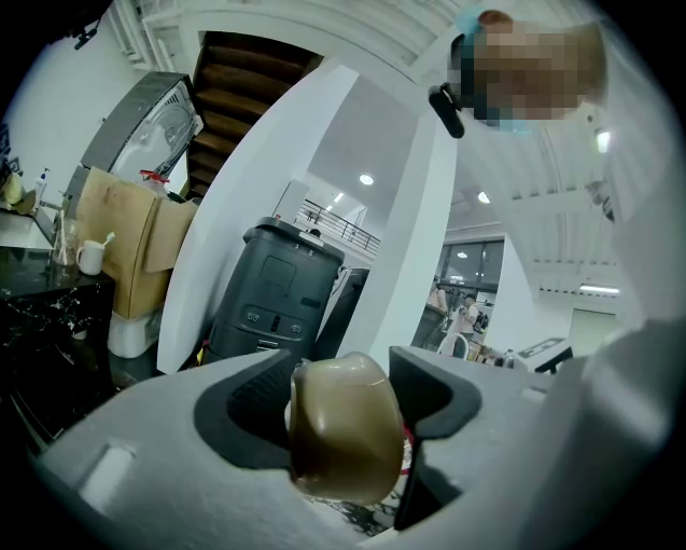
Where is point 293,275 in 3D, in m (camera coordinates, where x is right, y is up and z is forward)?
(-0.247, -0.003, 0.792)

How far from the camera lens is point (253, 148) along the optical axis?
22.50 inches

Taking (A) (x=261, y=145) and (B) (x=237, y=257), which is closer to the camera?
(A) (x=261, y=145)

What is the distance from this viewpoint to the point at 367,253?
6.03 m

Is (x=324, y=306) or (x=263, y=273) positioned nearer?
(x=263, y=273)

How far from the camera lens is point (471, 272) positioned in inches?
197.84

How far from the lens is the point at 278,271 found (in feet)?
2.48

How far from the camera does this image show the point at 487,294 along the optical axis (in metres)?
4.28

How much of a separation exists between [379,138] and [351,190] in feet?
7.41

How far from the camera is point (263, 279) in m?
0.73

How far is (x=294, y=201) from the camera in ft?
6.23

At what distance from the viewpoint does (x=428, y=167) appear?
688 mm

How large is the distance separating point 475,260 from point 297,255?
6578 millimetres

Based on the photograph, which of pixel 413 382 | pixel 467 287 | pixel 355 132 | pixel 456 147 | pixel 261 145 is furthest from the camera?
pixel 467 287

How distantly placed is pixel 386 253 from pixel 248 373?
2.545ft

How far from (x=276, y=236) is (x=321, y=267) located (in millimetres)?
284

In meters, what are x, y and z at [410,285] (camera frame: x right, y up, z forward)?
(0.284, -0.043, 0.651)

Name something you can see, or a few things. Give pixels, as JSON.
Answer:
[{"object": "bowl", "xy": [343, 428]}]
